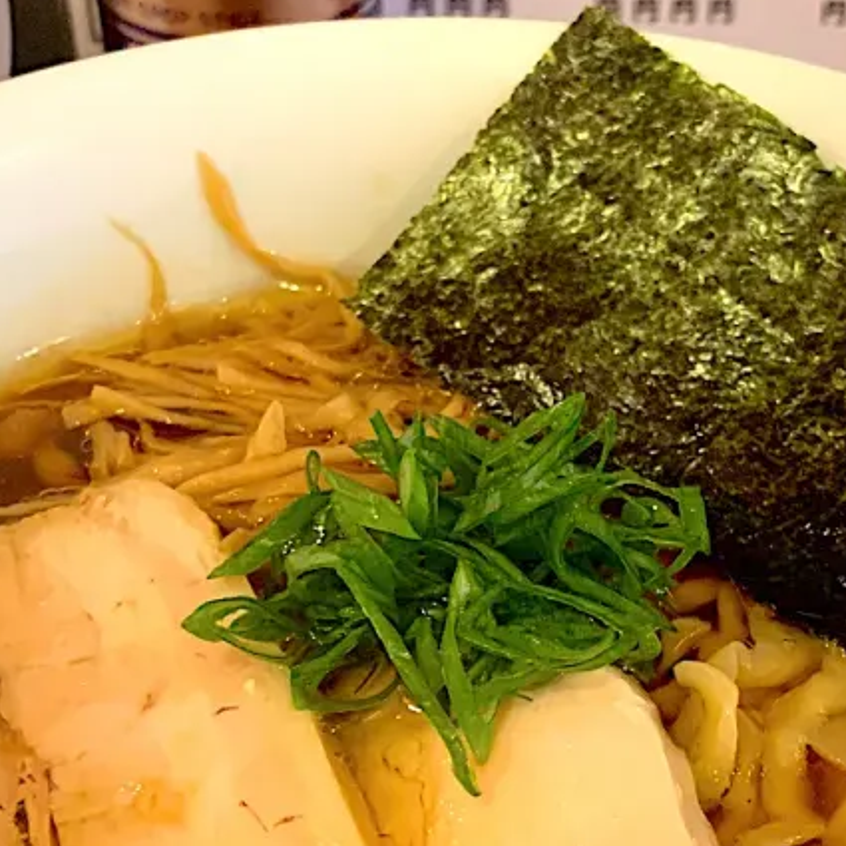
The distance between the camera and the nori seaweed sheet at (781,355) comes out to 321 mm.
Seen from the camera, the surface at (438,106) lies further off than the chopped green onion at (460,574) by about 65 mm.
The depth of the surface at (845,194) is 322 mm.
